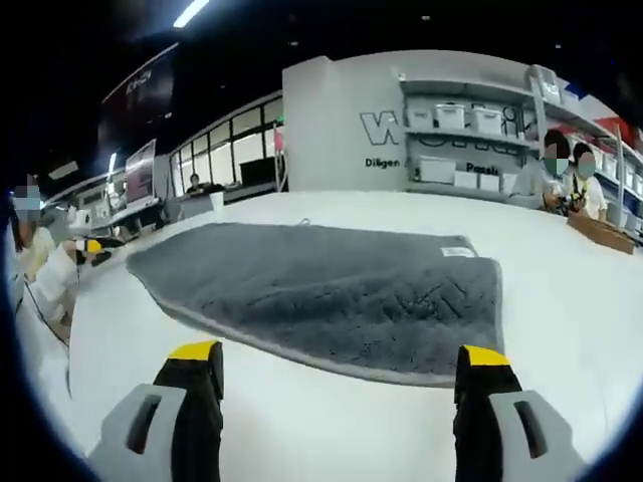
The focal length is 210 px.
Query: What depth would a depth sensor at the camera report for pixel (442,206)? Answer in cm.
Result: Depth: 65.7 centimetres.
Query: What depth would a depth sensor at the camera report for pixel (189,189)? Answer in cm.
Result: Depth: 312.6 centimetres.
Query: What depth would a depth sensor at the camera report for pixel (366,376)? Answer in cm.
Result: Depth: 12.5 centimetres.
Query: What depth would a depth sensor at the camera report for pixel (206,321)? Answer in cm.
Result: Depth: 17.1 centimetres.
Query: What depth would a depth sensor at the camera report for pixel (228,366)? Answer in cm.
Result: Depth: 13.6 centimetres.
